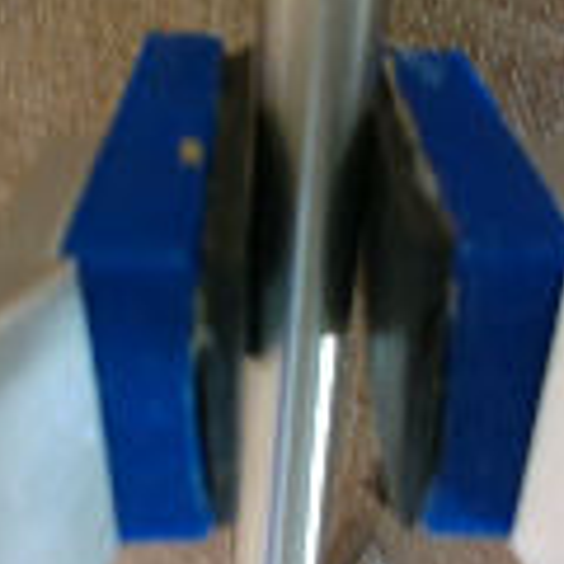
Looking at this photo, what's the depth of pixel [364, 519], in m? A rough figure will do. Just the number.
0.27

Looking at this photo, what's the depth of pixel [434, 552], in m? A rough figure will do. Just the number.
0.27

Looking at this photo, what's the depth of pixel [49, 49], in m? A rough figure will do. Just the number.
0.19

